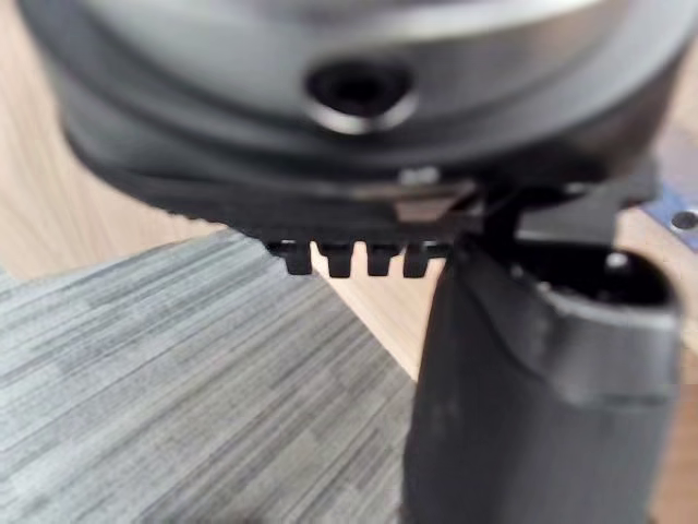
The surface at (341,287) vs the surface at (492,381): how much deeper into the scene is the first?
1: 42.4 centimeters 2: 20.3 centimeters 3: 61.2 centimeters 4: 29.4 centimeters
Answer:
3: 61.2 centimeters
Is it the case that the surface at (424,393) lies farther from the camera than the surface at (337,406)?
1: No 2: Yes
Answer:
1: No
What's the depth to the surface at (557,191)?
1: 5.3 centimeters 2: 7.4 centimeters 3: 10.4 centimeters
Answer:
1: 5.3 centimeters
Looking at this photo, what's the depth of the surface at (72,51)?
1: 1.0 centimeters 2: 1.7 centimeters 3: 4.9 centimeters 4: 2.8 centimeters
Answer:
3: 4.9 centimeters
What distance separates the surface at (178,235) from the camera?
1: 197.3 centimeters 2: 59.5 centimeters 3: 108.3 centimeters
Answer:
2: 59.5 centimeters
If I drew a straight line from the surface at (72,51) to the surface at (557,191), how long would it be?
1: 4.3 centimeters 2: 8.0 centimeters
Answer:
2: 8.0 centimeters
